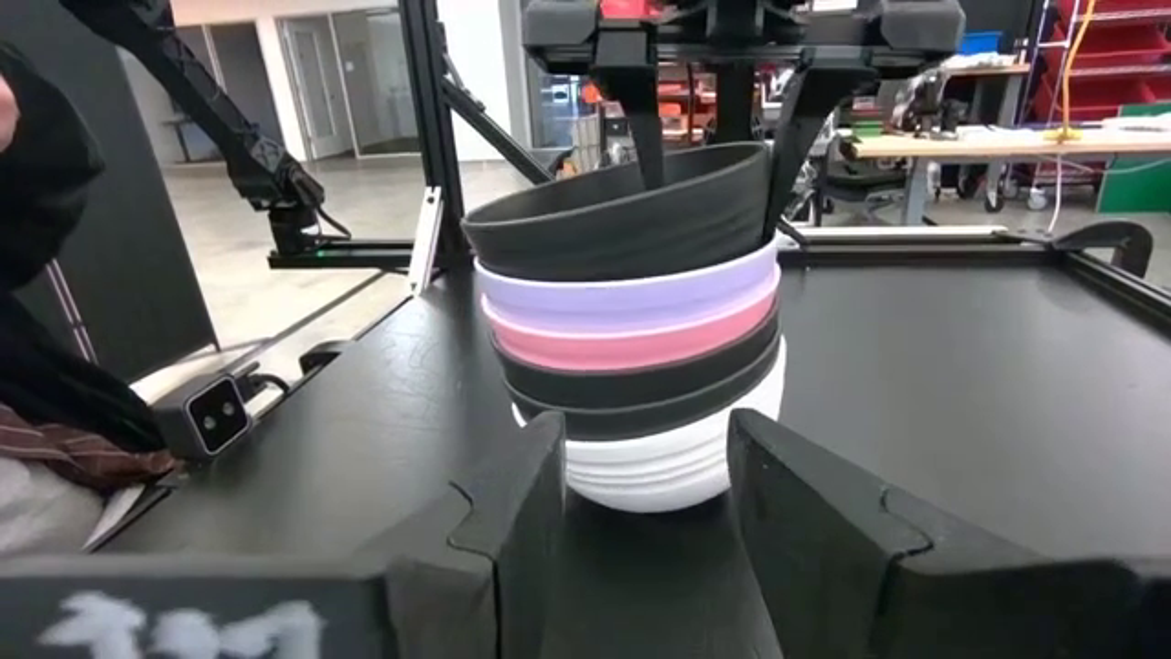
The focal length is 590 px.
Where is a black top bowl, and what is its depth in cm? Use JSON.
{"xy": [582, 229], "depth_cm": 22.3}
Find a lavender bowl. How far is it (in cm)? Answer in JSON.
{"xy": [632, 304], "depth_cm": 23.2}
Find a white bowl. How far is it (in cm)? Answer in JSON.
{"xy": [661, 473], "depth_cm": 26.5}
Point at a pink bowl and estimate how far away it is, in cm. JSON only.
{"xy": [644, 348], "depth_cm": 24.0}
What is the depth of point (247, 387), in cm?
43.4
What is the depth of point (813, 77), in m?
0.247
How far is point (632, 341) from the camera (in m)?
0.239
